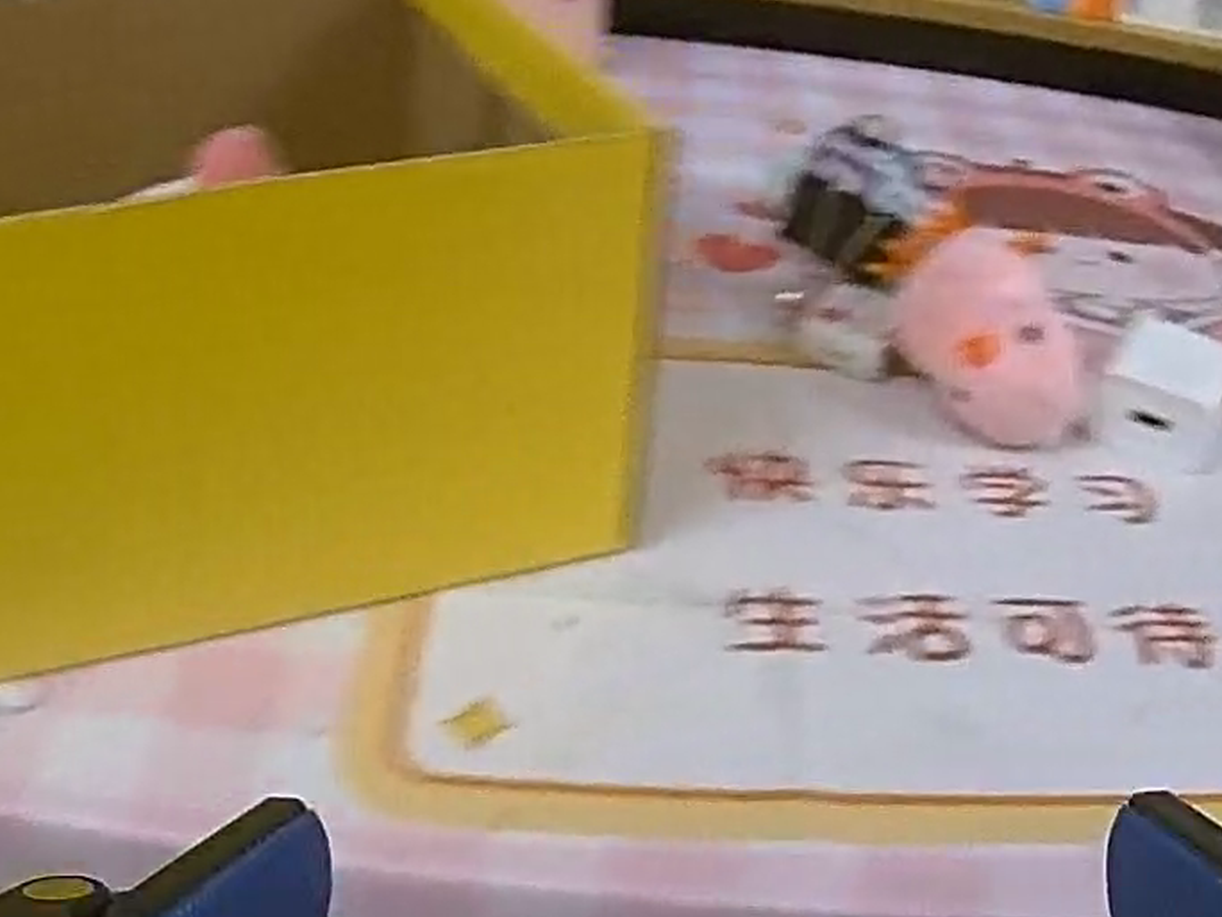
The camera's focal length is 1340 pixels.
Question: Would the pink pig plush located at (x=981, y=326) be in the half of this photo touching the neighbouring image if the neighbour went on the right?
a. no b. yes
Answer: b.

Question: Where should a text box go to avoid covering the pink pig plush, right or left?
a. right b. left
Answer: b.

